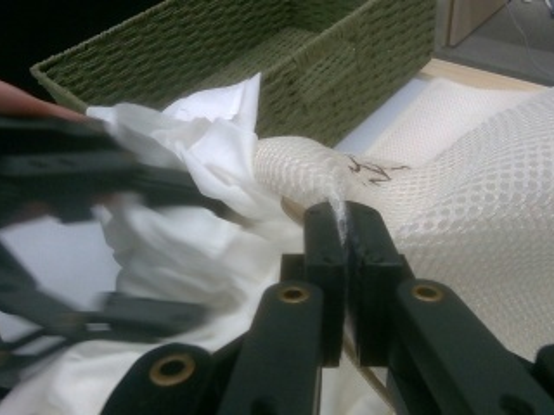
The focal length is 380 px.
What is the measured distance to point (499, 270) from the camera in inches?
4.98

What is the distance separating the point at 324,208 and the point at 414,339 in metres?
0.049

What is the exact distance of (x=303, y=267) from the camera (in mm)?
85

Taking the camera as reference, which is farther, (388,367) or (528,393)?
(388,367)

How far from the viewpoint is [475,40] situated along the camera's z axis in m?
1.631

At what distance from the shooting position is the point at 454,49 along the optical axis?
162.2 cm

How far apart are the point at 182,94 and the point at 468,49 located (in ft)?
5.074

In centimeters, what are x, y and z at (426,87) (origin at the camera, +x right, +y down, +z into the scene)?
(18.5, -14.9, 45.1)

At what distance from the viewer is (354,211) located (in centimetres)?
9.6

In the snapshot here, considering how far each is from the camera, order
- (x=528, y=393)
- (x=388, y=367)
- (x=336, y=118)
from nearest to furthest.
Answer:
(x=528, y=393), (x=388, y=367), (x=336, y=118)

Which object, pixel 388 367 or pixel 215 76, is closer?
pixel 388 367

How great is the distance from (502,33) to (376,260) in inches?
78.90

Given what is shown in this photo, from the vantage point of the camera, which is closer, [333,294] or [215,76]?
[333,294]

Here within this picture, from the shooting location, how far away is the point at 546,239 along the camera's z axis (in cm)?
11.5

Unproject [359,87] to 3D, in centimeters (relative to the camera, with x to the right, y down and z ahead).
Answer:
(8.8, -12.9, 39.6)

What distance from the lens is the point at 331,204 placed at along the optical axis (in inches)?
4.10

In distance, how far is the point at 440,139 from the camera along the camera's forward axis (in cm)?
39.3

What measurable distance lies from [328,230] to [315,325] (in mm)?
32

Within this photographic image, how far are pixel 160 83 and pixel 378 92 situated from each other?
0.283 metres

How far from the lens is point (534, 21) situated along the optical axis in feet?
5.349

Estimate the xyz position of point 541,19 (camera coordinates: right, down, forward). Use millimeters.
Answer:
(1210, -862, 1627)

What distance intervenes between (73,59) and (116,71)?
0.048 m

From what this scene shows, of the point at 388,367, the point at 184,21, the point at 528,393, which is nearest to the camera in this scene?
the point at 528,393
